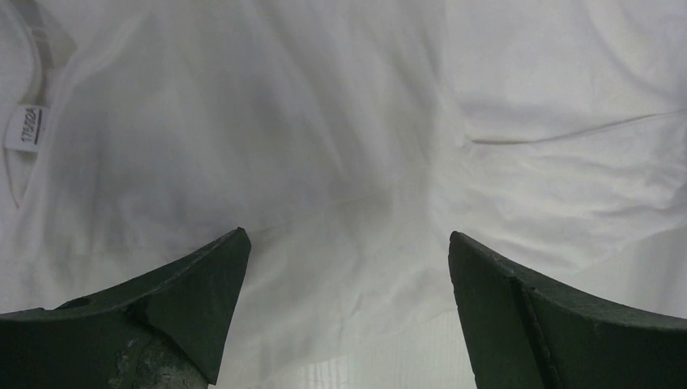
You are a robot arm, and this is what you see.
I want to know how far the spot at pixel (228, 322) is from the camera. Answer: Around 0.126 meters
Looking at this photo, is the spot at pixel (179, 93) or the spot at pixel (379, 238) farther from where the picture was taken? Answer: The spot at pixel (379, 238)
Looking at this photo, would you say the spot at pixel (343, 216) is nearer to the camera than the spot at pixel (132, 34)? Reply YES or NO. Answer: NO
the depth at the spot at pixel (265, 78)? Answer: Around 0.142 meters
